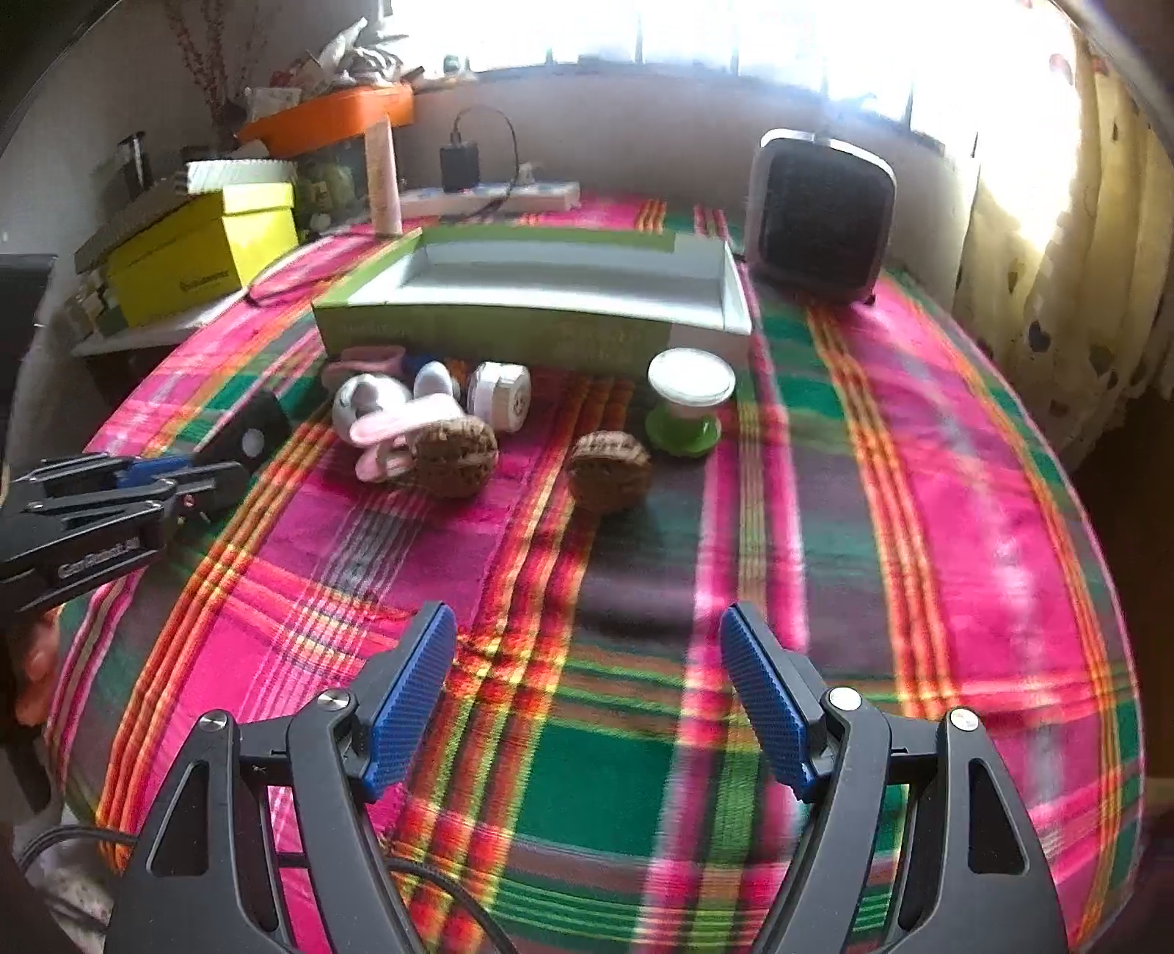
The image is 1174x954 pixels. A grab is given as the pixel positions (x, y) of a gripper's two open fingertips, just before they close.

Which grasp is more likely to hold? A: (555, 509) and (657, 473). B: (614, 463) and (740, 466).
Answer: A

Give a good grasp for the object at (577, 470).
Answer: [[539, 481], [676, 492]]

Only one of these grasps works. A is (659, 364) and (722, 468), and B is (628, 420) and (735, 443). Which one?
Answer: B

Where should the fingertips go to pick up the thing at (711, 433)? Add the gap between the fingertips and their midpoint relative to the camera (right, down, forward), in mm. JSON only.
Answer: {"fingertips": [[621, 407], [747, 434]], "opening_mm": 55, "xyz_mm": [42, -30, 185]}

